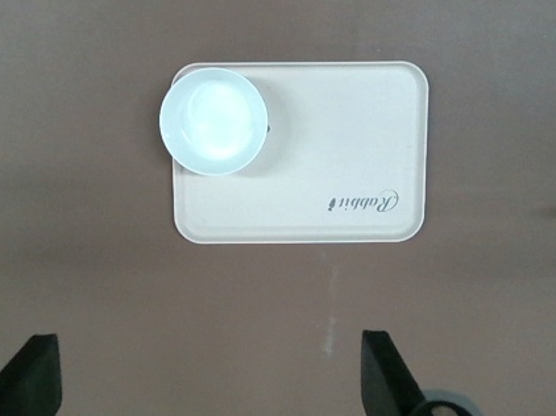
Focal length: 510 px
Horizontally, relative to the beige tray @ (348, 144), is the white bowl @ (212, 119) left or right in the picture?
Left
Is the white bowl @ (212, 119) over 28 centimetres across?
No
